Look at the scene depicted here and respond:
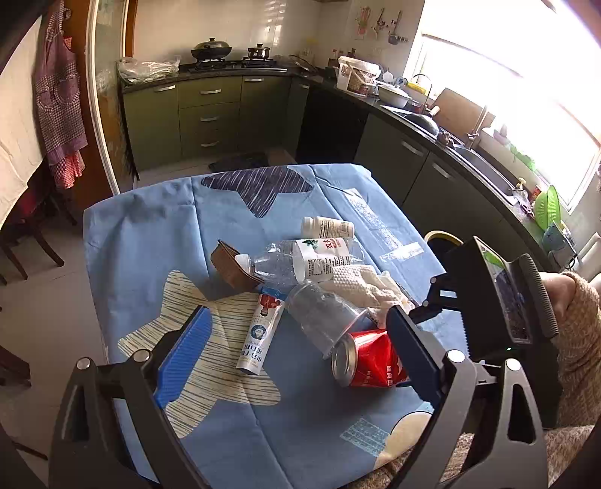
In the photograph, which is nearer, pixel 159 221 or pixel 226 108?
pixel 159 221

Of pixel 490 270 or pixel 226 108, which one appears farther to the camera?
pixel 226 108

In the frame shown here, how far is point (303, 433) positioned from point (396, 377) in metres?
0.125

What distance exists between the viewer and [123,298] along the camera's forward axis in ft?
0.861

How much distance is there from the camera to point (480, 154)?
3.046 feet

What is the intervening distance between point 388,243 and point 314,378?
11.40 inches

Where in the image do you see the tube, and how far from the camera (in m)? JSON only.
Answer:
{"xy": [259, 338], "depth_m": 0.250}

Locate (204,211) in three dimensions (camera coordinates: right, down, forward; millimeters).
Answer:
(-172, -63, 395)

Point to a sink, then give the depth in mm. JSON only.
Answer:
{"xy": [467, 153], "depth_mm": 916}

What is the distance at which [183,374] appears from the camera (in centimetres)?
7.8

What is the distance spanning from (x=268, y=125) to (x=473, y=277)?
1967mm

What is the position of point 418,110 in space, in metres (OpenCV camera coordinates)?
(0.750, -0.844, 1.114)

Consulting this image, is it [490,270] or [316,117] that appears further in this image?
[316,117]

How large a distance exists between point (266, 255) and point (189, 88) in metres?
1.591

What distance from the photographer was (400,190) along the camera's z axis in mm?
1005

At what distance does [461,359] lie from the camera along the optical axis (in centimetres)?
6.3

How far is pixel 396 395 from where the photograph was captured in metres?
0.243

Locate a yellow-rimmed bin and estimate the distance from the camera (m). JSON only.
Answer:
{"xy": [443, 236], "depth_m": 0.569}

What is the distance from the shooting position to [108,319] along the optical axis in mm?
236

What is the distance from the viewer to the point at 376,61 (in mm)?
1305
